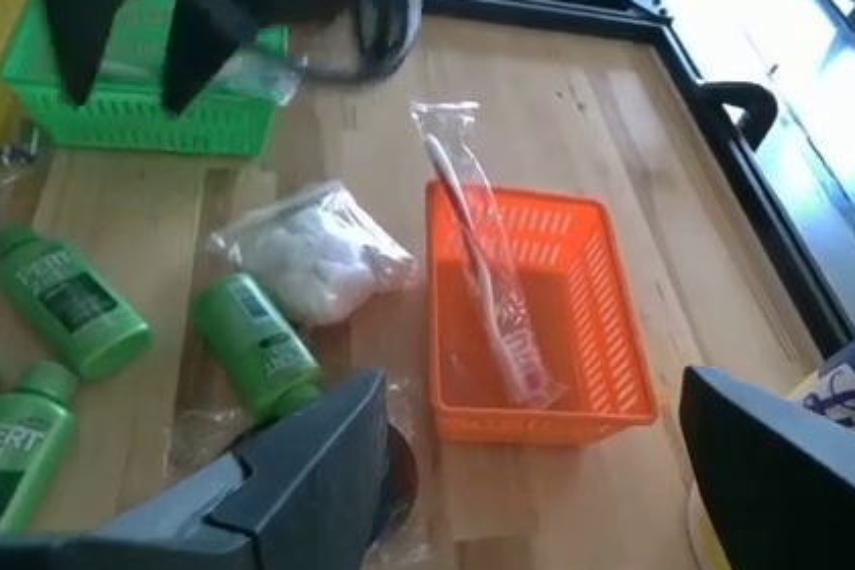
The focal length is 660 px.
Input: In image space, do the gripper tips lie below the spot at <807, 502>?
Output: no
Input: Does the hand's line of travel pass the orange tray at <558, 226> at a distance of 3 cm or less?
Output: no
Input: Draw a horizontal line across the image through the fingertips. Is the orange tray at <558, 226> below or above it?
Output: above
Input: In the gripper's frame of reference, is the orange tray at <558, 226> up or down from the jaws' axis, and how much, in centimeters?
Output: down by 6.1
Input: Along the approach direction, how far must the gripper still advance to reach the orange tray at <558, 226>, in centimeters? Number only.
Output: 30.3
